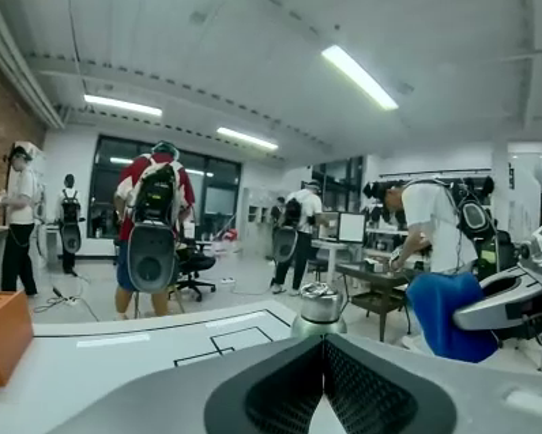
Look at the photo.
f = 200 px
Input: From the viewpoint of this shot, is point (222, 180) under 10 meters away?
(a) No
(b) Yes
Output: b
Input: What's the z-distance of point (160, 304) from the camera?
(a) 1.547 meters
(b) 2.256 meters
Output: a
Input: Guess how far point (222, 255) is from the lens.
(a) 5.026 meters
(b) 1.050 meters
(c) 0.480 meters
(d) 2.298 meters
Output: a
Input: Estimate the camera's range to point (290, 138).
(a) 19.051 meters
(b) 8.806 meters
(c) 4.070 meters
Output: c
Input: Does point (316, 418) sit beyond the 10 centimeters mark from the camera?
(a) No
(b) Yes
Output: b
